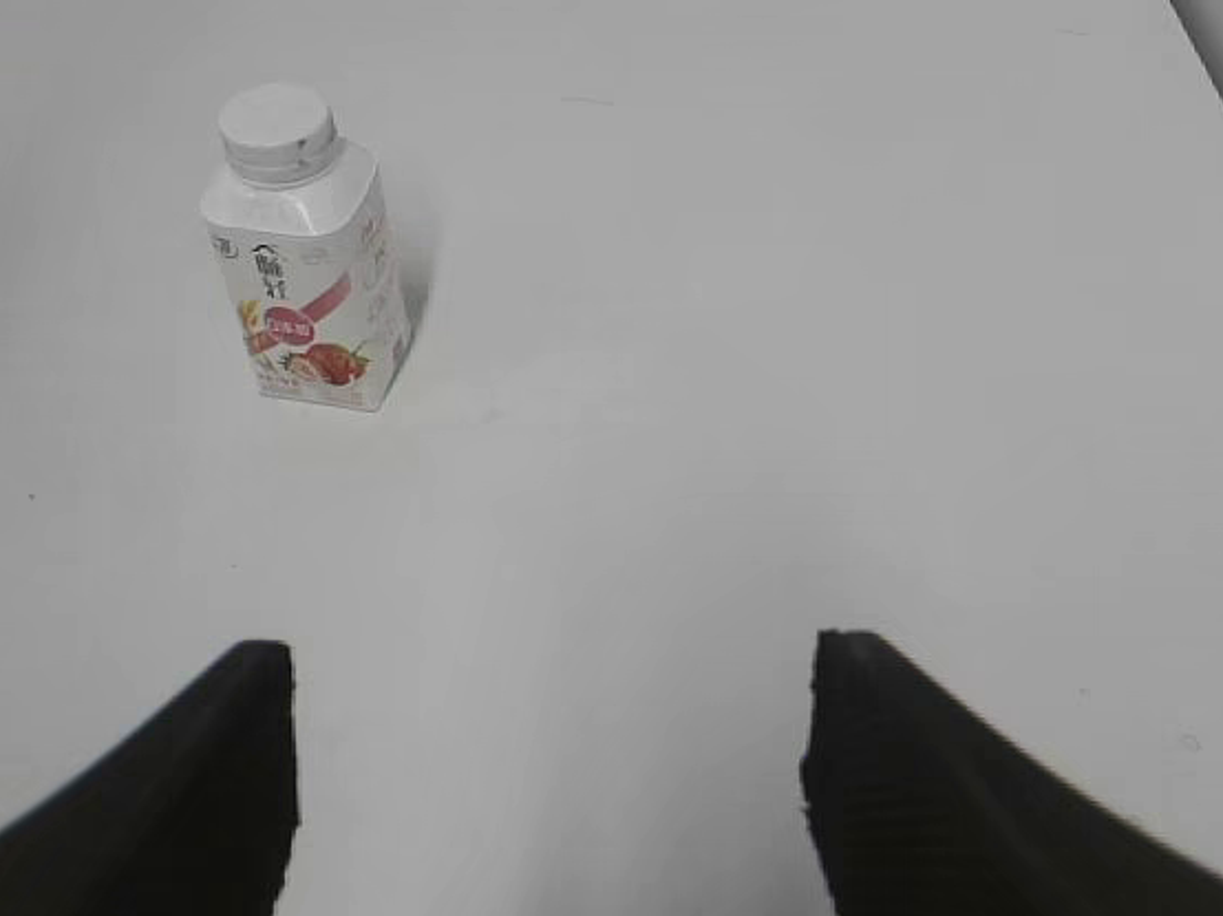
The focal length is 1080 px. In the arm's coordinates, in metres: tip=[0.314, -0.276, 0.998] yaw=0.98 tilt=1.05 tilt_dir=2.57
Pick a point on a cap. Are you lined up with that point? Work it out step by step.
Cap: at (274, 129)
Spot straight below the gripper: below the picture
Error right in the picture ~ -0.093 m
Error up in the picture ~ 0.264 m
Picture right, in the arm's axes = (cos(yaw), sin(yaw)) = (cos(0.98), sin(0.98)) = (0.557, 0.830)
Picture up, in the arm's axes = (-sin(yaw), cos(yaw)) = (-0.830, 0.557)
Move = error right * picture right + error up * picture up = -0.093 * (0.557, 0.830) + 0.264 * (-0.830, 0.557) = (-0.271, 0.070) m
Goal = tip + move = (0.314, -0.276) + (-0.271, 0.070) = (0.043, -0.206) m
Distance to move = sqrt((-0.271)**2 + 0.070**2) = 0.280 m
Lined up (within 0.02 m)? 0.280 >= 0.02, so no
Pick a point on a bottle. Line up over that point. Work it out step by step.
Bottle: at (307, 279)
Spot straight below the gripper: below the picture
Error right in the picture ~ -0.091 m
Error up in the picture ~ 0.245 m
Picture right, in the arm's axes = (cos(yaw), sin(yaw)) = (cos(0.98), sin(0.98)) = (0.557, 0.830)
Picture up, in the arm's axes = (-sin(yaw), cos(yaw)) = (-0.830, 0.557)
Move = error right * picture right + error up * picture up = -0.091 * (0.557, 0.830) + 0.245 * (-0.830, 0.557) = (-0.254, 0.061) m
Goal = tip + move = (0.314, -0.276) + (-0.254, 0.061) = (0.060, -0.215) m
Distance to move = sqrt((-0.254)**2 + 0.061**2) = 0.261 m
Lined up before the move (within 0.02 m)? 0.261 >= 0.02, so no
